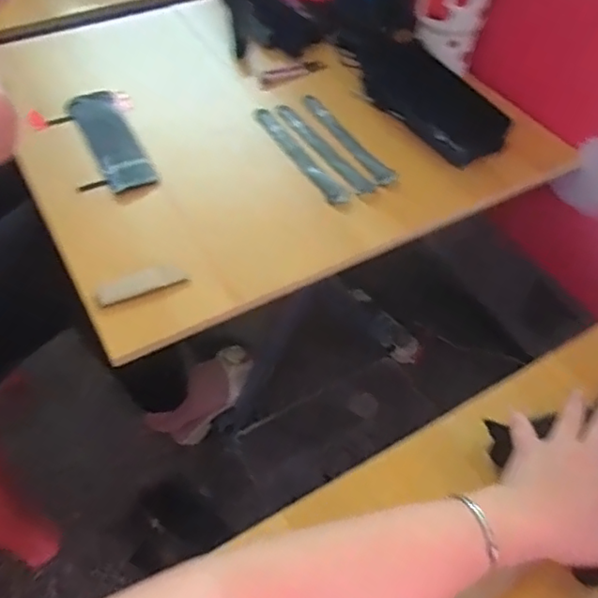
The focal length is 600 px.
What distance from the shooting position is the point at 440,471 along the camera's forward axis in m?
0.497

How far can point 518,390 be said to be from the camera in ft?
1.765

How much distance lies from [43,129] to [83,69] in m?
0.161

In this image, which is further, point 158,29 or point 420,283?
point 420,283

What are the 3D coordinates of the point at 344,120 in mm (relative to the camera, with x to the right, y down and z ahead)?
(61, -235, 785)

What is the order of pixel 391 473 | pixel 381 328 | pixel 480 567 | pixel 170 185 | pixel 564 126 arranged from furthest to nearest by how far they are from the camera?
pixel 381 328 > pixel 564 126 > pixel 170 185 > pixel 391 473 > pixel 480 567

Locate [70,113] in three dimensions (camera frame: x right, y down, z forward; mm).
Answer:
(-283, -232, 758)

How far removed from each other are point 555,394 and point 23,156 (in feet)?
2.055

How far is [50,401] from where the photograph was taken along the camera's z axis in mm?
1029

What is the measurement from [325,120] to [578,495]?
53.4 centimetres

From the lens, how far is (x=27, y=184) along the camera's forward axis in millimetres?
672

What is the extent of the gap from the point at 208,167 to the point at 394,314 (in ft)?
2.113

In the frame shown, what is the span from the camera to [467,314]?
121.4 cm

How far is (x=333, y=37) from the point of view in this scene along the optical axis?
3.114 feet

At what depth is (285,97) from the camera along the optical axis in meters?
0.819

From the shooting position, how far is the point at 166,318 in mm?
558

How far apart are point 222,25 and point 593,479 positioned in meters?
0.802

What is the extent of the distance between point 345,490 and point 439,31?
0.593 meters

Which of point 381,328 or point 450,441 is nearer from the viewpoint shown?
point 450,441

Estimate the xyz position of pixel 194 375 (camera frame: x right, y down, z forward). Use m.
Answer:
(-0.170, 0.127, 1.000)

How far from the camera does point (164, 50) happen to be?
861 millimetres

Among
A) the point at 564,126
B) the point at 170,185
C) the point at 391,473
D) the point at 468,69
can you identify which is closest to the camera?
the point at 391,473

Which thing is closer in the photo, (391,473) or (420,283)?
(391,473)
